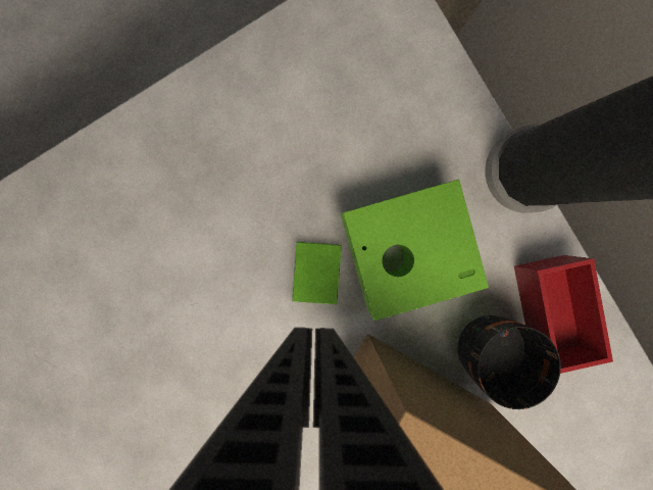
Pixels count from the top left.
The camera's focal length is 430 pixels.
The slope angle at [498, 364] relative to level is 0°.
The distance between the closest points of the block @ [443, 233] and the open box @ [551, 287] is 4.9 centimetres.
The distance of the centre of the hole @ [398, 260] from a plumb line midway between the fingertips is 8.0 centimetres.
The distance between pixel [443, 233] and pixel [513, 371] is 17.9 centimetres.
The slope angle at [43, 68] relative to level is 90°.
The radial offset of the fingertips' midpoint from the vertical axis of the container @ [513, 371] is 21.0 centimetres.
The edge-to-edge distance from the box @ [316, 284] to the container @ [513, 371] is 13.7 centimetres.
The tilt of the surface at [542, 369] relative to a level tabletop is 88°.
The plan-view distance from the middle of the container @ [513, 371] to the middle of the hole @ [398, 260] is 14.8 centimetres.
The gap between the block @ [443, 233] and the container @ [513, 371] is 3.7 centimetres.
